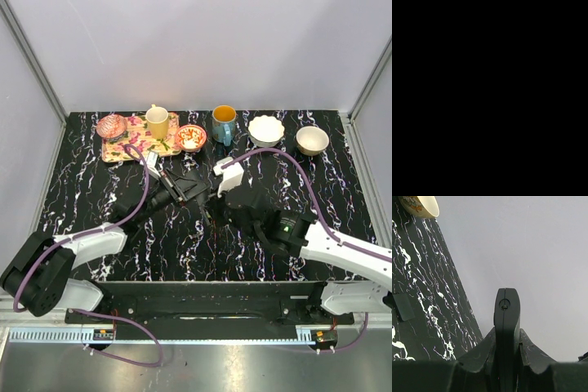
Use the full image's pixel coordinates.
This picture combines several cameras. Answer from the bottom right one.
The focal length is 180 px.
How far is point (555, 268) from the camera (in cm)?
71.2
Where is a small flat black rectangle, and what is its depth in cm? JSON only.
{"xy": [403, 307], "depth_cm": 36.6}
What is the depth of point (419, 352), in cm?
37.6
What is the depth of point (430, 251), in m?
0.539
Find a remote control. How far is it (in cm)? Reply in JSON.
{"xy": [506, 329], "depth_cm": 8.7}
